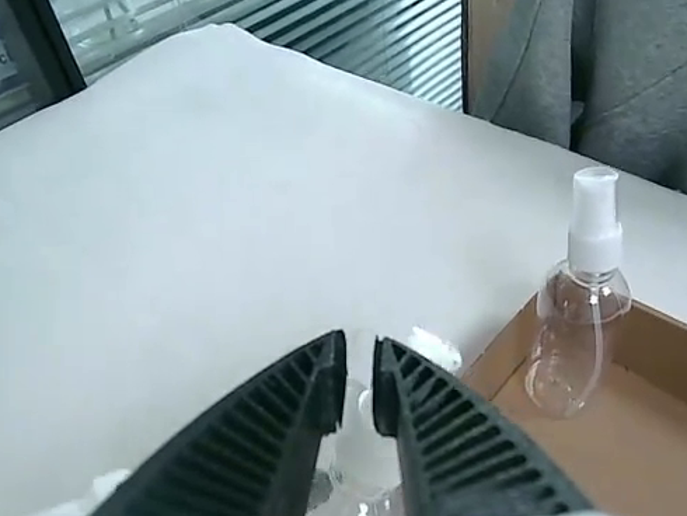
Question: Work out how far the point at (10, 159) is from the camera's viewpoint. In cm, please.
Answer: 62.1

Question: Is the point at (55, 310) more than 100 cm from where the picture was taken? (yes/no)
Answer: no

Question: Is the point at (132, 407) nearer to the camera than the point at (59, 233), or the other way round?
Answer: point at (132, 407)

Question: Please tell me the depth of the point at (630, 94) as seen from the camera. In cm, please.
Answer: 54.5

